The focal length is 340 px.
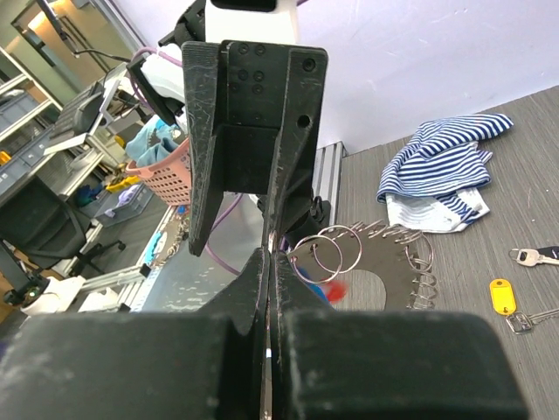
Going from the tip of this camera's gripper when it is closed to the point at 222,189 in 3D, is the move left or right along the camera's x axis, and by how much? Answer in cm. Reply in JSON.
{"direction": "left", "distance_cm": 3.2}

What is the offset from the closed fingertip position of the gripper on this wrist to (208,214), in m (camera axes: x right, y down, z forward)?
(-0.035, -0.017, 0.042)

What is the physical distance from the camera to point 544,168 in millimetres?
494

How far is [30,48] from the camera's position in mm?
3896

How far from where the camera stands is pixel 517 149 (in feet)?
1.79

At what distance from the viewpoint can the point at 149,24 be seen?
725mm

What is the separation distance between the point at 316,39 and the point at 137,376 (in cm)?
75.2

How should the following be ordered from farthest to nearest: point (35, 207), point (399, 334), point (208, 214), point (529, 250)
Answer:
point (35, 207), point (529, 250), point (208, 214), point (399, 334)

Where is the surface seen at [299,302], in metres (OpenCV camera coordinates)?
(0.006, 0.022, 0.086)

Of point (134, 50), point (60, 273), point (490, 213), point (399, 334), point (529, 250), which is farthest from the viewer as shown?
point (60, 273)

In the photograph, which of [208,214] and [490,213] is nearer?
[208,214]

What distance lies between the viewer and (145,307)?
77.6 centimetres

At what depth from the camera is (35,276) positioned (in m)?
0.93

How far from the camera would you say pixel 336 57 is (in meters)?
0.70

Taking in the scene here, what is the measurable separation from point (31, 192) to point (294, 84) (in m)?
3.20

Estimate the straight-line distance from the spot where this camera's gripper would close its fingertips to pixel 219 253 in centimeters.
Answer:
64.3

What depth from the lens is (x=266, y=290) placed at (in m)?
0.10

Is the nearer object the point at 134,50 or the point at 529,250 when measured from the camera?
the point at 529,250

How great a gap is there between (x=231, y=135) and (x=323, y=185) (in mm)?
537

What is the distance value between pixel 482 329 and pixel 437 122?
0.69 meters

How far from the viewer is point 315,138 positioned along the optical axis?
21.9 centimetres

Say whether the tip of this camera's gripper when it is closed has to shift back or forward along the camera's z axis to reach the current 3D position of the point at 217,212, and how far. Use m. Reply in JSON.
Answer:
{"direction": "forward", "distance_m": 0.060}

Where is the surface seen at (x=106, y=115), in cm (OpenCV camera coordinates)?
(-42.3, -24.9, 85.8)

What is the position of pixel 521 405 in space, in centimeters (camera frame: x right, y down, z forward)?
(2.2, 1.7, 3.0)

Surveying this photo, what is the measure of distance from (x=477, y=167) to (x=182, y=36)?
47.1 centimetres

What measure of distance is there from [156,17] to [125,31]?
0.08 meters

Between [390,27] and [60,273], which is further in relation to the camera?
[60,273]
